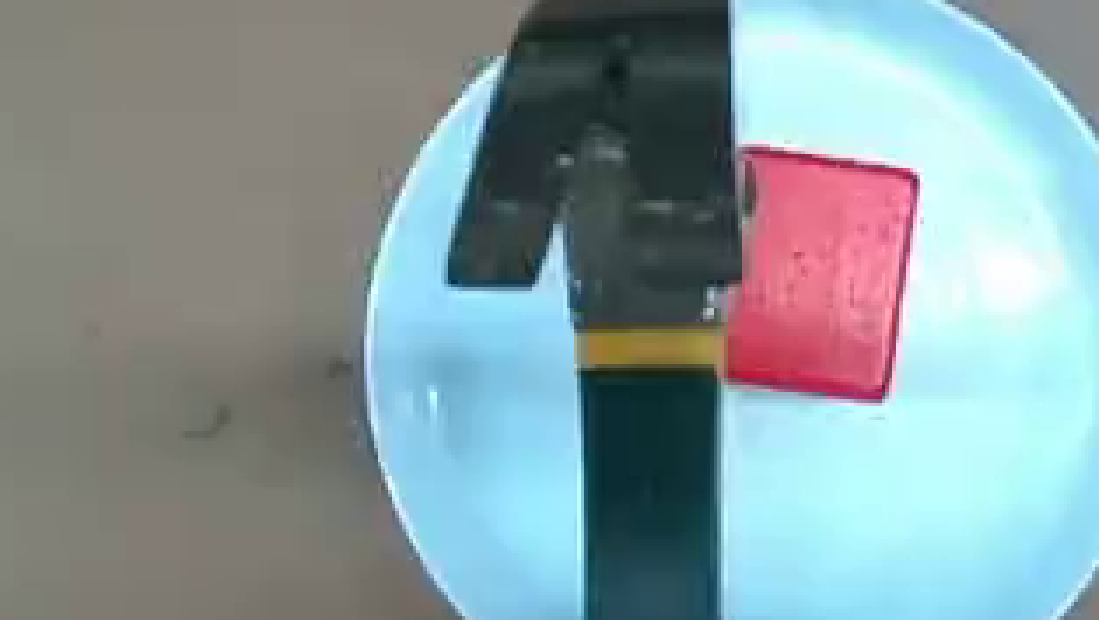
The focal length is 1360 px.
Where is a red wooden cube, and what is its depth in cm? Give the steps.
Location: (827, 274)
Edge pixels: (803, 394), (834, 158)
Size in pixels = √((834 - 803)² + (394 - 158)²) = 238 px
Physical size ≈ 5.0 cm
Distance = focal length · physical size / size in pixels = 1360 · 5.0 / 238 = 28.6 cm
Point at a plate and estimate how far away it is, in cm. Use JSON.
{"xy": [992, 495], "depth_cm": 32.9}
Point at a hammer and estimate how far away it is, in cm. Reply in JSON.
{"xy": [649, 495], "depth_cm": 12.2}
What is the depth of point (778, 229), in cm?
28.4
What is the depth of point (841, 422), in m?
0.329
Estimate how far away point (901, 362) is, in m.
0.329
